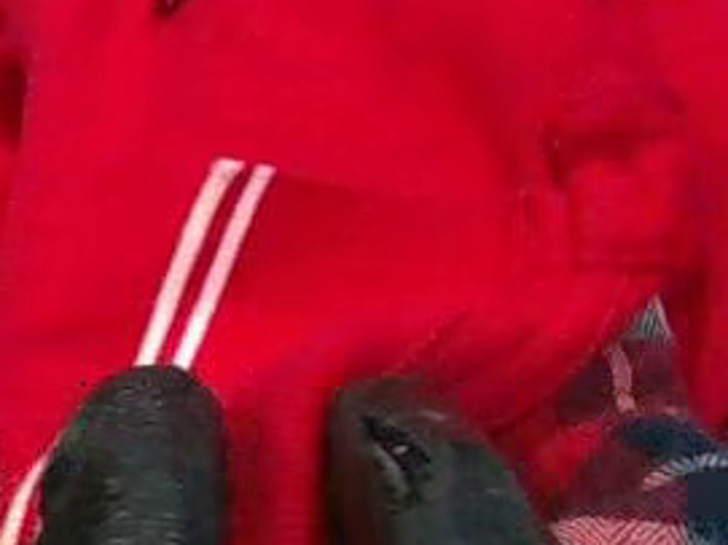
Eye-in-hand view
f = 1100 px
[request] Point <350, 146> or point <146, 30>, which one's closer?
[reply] Point <350, 146> is nearer.
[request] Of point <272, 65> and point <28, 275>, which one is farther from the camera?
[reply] Point <272, 65>, by depth.
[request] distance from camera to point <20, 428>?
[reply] It's about 15.9 centimetres away.
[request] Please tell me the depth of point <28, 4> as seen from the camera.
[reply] Roughly 28.1 centimetres from the viewpoint.
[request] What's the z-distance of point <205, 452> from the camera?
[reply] About 7.3 centimetres from the camera.
